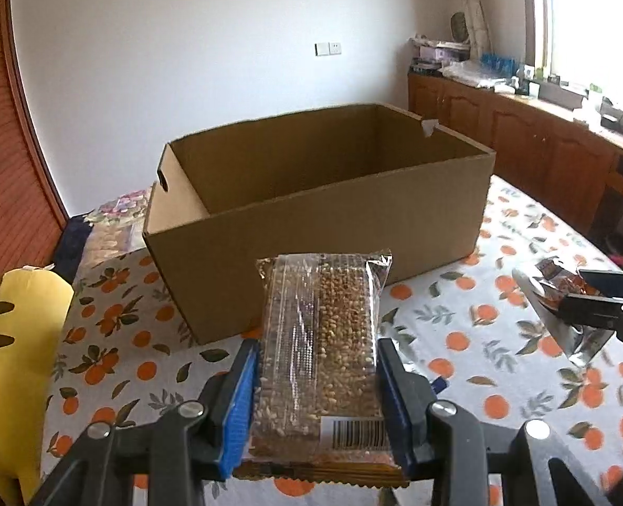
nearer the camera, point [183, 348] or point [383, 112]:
point [183, 348]
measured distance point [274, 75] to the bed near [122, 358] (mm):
1929
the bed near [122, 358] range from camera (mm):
261
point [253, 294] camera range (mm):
254
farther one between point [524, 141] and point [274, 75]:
point [274, 75]
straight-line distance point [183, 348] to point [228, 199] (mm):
237
